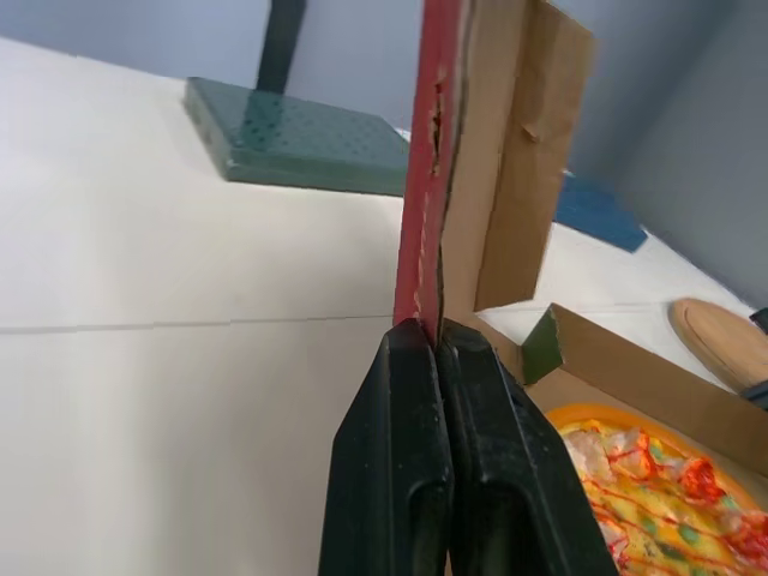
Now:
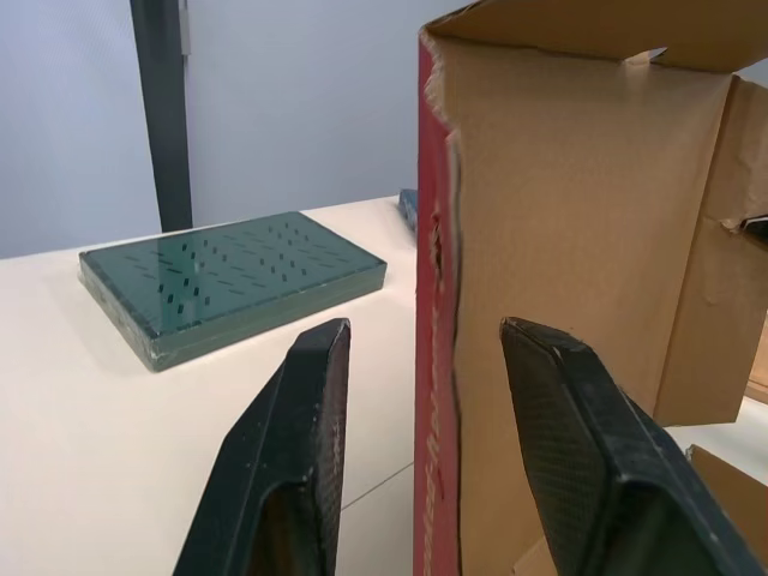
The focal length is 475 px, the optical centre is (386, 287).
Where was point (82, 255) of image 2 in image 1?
[190, 78]
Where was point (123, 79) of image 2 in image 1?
out of view
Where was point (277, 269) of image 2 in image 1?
[351, 146]
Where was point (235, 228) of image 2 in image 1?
[322, 108]
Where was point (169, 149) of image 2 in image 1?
[281, 35]
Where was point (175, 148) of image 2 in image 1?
[286, 36]
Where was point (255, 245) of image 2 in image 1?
[335, 124]
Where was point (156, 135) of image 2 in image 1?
[274, 17]
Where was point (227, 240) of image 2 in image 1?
[313, 113]
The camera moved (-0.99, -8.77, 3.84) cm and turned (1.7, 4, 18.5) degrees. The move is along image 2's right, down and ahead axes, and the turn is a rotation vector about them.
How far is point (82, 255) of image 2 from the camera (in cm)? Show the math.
In image 1: (190, 78)
Lens distortion: small
With the camera's turn undone = (190, 78) rotated by (-1.7, -4, -18.5) degrees = (97, 167)
Shift in y = 167 − 255 = -88 px
Pixels from centre = 167 − 287 = -120 px
Depth = (focal length × move down − pixels from centre × move ahead) / shift = (475 × (-8.77) − (-120) × 3.84) / (-88) = (-4165.75 − (-460.8)) / (-88) = -3704.95 / (-88) = 42.1 cm
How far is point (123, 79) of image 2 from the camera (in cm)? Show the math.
In image 1: out of view, so can't triangulate
Depth ≈ 59.6 cm
